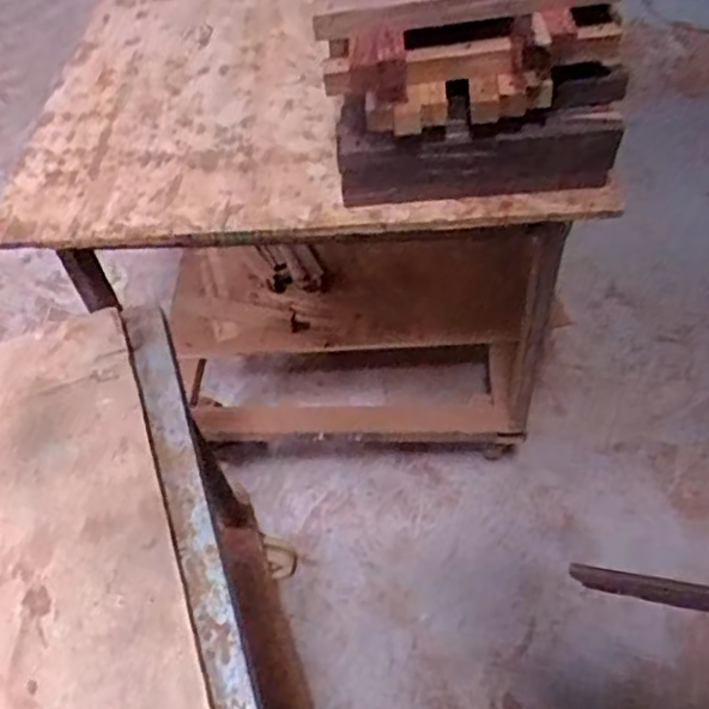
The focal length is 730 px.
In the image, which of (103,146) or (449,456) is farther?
(449,456)

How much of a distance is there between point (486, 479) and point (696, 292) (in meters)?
0.706

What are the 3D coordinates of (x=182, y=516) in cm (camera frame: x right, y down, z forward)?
(-17.1, 16.2, 72.6)

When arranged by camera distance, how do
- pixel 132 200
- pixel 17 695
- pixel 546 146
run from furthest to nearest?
pixel 132 200 → pixel 546 146 → pixel 17 695

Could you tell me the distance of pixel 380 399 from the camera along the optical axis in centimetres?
161.5

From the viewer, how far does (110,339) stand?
2.765 ft

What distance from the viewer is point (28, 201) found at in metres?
0.988

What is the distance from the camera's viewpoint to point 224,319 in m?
1.500

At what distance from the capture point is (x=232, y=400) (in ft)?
5.510

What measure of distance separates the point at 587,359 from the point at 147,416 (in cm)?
112.5

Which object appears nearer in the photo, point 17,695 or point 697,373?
point 17,695

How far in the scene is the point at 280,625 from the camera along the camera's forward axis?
47.08 inches

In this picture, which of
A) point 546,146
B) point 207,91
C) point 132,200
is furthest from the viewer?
point 207,91

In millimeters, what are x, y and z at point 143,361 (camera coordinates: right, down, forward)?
(-240, 7, 826)

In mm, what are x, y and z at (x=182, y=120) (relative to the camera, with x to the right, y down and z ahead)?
(-248, -337, 1050)

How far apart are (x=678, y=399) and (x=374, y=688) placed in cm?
86.3

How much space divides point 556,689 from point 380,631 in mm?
315

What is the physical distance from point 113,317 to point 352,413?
57.4cm

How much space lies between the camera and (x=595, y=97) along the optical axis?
2.794ft

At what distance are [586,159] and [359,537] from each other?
0.841 m

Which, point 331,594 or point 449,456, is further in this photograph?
point 449,456

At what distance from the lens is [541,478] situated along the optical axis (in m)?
1.478

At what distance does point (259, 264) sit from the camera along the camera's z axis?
1.597m
